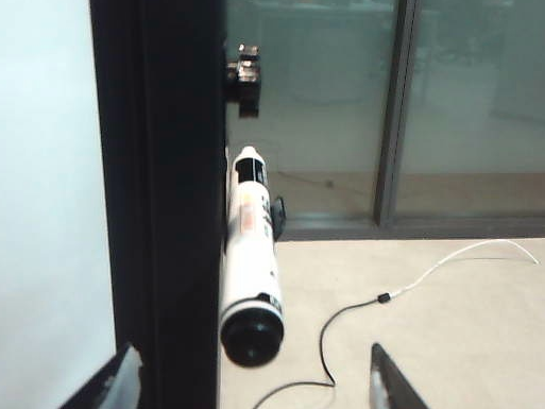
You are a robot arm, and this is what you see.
Is the fingertip distance to the marker pen seen at [250, 272] shorter than 7.3 cm? Return a boolean.
true
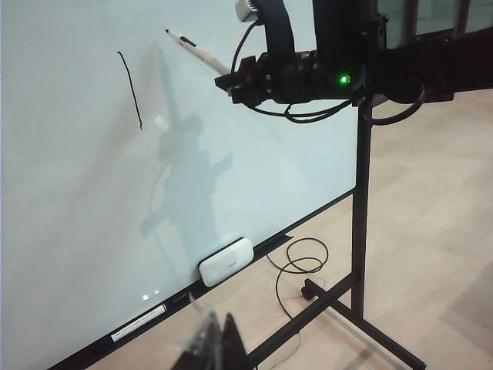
Is the fingertip distance to the green light shorter than 20 cm? Return a boolean.
false
